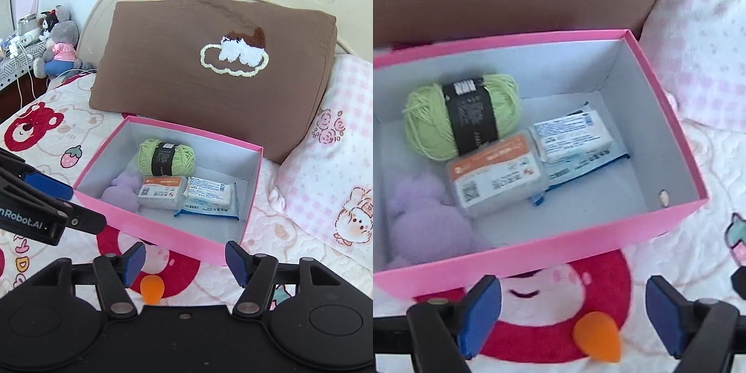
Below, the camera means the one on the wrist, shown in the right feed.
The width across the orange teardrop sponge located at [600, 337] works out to 4.5 centimeters.
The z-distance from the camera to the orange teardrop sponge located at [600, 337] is 33.3 centimeters.
